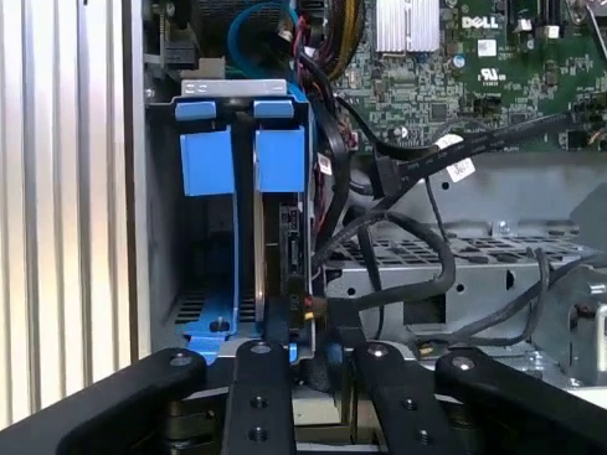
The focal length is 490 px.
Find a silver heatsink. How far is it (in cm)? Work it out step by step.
Pixel: (409, 13)
Edges: (376, 21), (438, 19)
Span in pixels = √((438 - 376)² + (21 - 19)²) = 62 px
True span ≈ 4.3 cm
Depth = focal length × true span / span in pixels = 490 × 4.3 / 62 = 34.0 cm
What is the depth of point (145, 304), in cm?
19.6
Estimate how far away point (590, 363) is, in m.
0.218
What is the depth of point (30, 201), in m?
0.350
